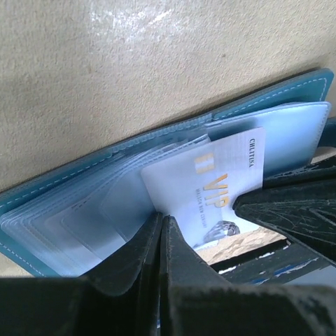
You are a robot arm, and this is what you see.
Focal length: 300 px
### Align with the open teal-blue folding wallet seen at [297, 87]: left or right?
right

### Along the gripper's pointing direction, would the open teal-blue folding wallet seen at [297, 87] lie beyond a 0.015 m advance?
yes

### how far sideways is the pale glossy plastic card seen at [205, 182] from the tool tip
right by 0.02 m

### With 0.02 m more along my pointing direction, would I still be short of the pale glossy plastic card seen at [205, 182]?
no

